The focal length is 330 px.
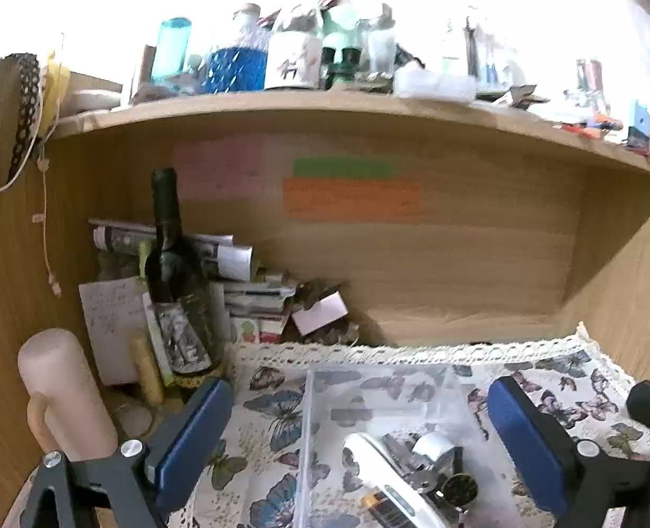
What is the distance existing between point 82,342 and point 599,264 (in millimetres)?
783

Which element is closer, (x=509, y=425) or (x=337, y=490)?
(x=509, y=425)

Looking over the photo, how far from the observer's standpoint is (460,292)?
515 mm

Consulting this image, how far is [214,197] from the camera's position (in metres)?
0.473

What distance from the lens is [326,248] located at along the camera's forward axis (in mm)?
497

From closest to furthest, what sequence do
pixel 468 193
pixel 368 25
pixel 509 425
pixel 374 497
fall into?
1. pixel 509 425
2. pixel 374 497
3. pixel 368 25
4. pixel 468 193

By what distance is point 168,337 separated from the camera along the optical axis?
32.1 centimetres

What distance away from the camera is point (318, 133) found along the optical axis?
1.452ft

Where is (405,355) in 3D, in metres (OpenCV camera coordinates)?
(0.115, 0.131, 0.447)

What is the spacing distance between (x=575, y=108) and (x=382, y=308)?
0.414 m

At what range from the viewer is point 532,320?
525mm

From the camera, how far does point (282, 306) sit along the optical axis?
1.306 feet

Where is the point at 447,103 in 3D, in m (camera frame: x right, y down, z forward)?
(0.096, -0.133, 0.230)

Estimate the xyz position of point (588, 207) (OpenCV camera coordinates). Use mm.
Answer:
(460, -113, 431)

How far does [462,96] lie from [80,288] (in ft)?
1.458

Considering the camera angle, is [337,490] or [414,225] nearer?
[337,490]

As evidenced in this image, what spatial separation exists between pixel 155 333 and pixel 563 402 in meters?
0.559

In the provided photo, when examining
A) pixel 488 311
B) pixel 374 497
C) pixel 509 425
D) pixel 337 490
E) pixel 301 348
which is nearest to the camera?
pixel 509 425

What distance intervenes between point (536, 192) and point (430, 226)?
0.202 m

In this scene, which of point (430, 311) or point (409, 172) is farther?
point (430, 311)

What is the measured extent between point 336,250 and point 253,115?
0.267m

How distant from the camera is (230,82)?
26.0 cm

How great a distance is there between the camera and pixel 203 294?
1.104 feet
